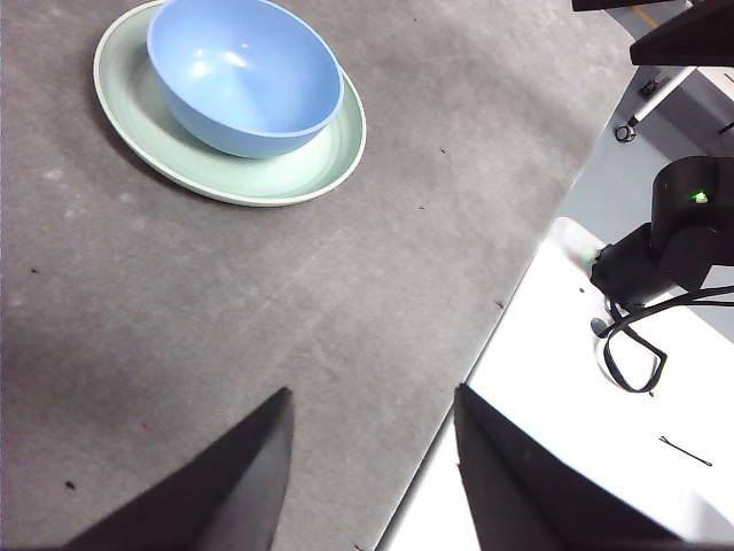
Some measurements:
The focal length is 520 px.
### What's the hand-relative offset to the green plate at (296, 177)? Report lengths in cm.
Left: 6.3 centimeters / up: 0.1 centimeters / forward: 30.1 centimeters

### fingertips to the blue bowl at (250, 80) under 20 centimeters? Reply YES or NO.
NO

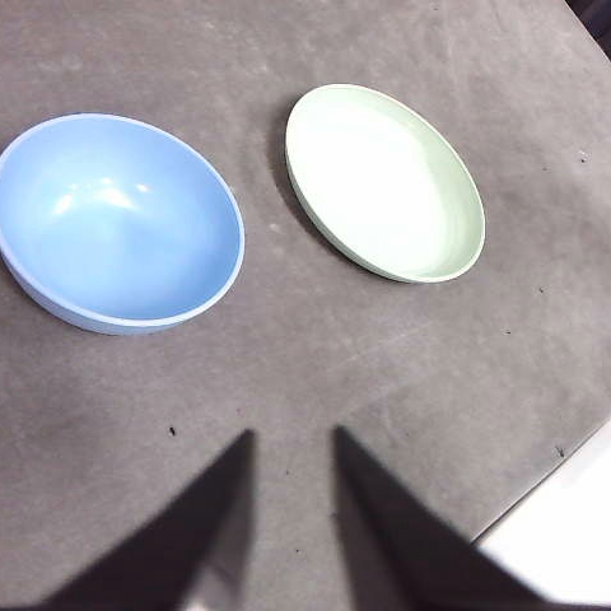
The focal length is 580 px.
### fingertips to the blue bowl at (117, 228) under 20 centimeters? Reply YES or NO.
NO

